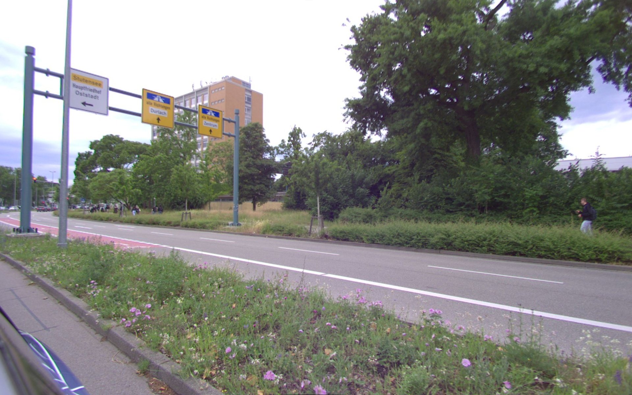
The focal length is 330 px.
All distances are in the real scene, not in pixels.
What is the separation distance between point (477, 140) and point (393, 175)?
11551mm

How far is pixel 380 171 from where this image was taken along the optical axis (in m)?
31.6

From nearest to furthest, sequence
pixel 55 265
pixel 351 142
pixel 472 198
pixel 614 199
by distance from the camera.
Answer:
pixel 55 265 < pixel 614 199 < pixel 472 198 < pixel 351 142

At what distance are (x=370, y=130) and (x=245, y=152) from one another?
830 inches

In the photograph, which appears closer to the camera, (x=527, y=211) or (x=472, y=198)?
(x=527, y=211)

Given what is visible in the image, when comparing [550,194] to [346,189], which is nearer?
[550,194]

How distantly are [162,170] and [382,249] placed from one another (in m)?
43.3

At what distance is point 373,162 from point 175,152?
29.2 meters

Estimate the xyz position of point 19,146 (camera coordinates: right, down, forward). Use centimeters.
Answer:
(-1158, -194, 1305)

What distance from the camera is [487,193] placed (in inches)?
676

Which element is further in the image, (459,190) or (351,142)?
(351,142)

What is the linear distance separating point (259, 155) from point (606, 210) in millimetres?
32274

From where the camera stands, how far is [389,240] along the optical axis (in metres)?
13.0

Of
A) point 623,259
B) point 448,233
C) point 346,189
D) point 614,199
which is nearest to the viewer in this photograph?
point 623,259

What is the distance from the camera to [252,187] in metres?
36.8

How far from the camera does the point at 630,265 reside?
8.47 meters

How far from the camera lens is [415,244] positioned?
12363 mm

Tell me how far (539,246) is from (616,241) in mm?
1712

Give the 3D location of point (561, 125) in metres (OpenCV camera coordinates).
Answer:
(25.21, -6.90, 33.12)

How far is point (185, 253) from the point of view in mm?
10537

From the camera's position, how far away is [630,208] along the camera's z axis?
45.8 ft

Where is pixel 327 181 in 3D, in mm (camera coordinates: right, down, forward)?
(800, -725, 16246)

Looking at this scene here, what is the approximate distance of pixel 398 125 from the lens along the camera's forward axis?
63.8ft
